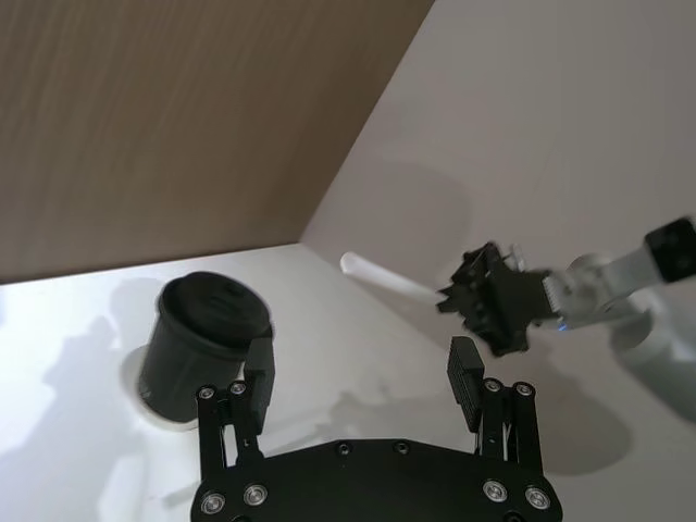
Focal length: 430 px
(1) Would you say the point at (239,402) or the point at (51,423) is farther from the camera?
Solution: The point at (51,423).
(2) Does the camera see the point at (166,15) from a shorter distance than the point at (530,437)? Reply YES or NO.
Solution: NO.
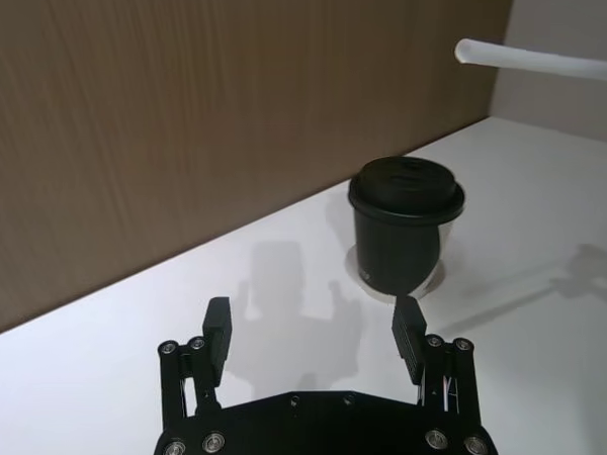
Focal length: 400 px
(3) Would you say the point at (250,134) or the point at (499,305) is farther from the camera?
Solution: The point at (250,134).
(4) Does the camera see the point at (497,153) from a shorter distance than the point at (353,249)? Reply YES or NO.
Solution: NO.
